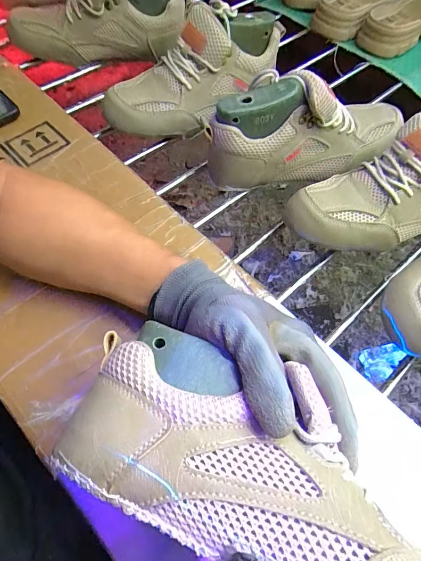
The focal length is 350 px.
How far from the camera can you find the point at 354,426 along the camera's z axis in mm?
213

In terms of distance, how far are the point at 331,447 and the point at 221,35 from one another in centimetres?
48.9

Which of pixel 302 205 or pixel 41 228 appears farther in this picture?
pixel 302 205

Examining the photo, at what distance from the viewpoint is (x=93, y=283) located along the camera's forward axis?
301mm

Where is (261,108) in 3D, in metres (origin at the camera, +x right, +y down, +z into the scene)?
(0.057, -0.193, 0.396)

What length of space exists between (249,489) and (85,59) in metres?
0.66

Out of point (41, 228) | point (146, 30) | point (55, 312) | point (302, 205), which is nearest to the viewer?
point (41, 228)

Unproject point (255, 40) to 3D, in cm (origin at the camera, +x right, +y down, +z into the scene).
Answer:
(6.1, -32.8, 48.5)

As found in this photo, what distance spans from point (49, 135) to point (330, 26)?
54.4cm

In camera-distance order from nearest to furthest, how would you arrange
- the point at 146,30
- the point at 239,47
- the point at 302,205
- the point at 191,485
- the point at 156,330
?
the point at 191,485, the point at 156,330, the point at 302,205, the point at 239,47, the point at 146,30

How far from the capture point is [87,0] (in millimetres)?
520

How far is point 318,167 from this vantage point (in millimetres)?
454

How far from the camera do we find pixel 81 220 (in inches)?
11.46

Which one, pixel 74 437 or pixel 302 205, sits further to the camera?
pixel 302 205

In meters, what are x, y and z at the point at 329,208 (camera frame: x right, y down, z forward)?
(0.128, -0.077, 0.375)

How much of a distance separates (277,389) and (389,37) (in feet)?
2.38

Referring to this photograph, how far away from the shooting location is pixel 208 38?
1.495 feet

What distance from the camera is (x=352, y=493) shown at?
7.16 inches

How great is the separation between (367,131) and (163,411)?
0.43 meters

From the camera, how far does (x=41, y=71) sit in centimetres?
62.0

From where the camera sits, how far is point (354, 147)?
44.4cm

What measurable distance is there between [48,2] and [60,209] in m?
0.62

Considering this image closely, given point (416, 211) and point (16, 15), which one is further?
point (16, 15)
